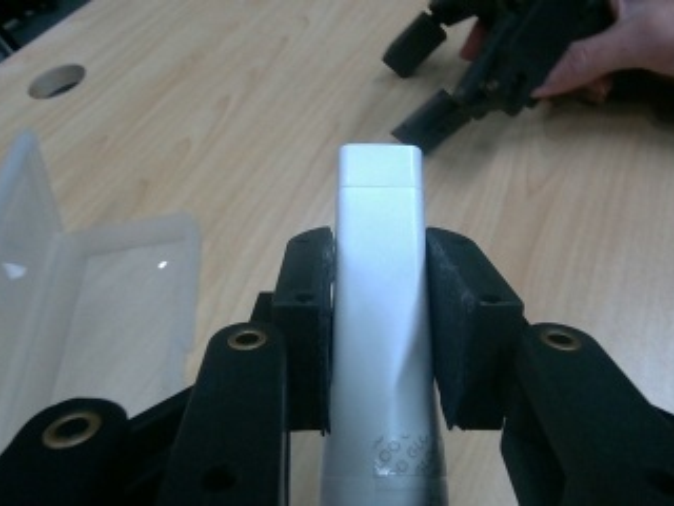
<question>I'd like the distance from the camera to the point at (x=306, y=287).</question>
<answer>8.1 cm</answer>
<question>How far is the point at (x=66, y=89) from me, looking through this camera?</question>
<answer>37.4 cm</answer>
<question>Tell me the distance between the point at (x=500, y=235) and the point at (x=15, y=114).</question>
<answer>37.5 cm</answer>
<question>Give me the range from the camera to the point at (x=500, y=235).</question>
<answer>23.4 cm</answer>
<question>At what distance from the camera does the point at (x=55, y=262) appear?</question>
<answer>23.7 cm</answer>
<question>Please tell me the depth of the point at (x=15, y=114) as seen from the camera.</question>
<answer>35.8 cm</answer>
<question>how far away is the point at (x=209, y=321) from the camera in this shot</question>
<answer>22.5 cm</answer>
